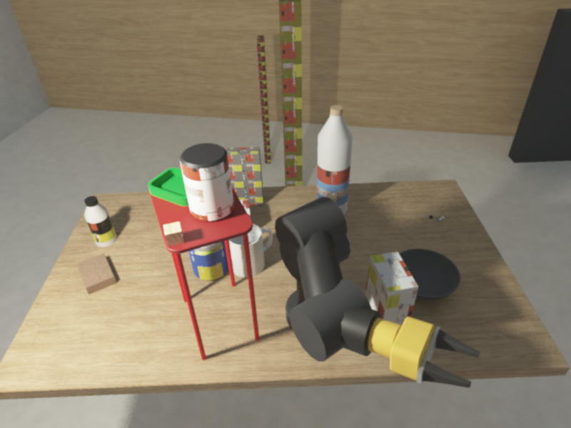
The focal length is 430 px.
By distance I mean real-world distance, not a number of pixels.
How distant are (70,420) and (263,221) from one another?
3.965 feet

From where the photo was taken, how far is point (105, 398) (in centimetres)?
174.9

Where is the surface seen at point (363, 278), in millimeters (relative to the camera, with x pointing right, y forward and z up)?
(186, 1023, -154)

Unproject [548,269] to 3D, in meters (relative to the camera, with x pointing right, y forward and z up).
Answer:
(1.369, 2.234, -0.292)

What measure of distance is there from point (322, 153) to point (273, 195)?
264 mm

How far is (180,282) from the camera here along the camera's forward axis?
3.082ft

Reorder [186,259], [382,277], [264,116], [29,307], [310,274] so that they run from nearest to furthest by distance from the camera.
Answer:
1. [310,274]
2. [382,277]
3. [186,259]
4. [29,307]
5. [264,116]

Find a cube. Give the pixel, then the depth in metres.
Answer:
[173,234], 0.653 metres

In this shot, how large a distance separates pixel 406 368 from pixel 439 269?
1.555 feet

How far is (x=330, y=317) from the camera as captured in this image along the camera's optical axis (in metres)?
0.638

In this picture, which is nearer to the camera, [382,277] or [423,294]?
[382,277]

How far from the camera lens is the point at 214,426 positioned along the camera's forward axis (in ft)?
5.400

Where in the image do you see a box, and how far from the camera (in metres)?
[96,273], 1.028 metres

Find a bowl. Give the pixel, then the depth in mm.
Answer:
(431, 273), 1021 mm

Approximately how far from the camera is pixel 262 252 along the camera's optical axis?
3.370ft

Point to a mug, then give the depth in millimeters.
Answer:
[254,251], 994 millimeters

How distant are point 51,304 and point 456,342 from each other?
0.869 meters

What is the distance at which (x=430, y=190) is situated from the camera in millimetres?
1295

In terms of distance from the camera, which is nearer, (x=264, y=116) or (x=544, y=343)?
(x=544, y=343)

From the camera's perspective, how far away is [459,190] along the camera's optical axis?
50.80 inches

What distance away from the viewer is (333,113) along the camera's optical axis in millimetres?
1043
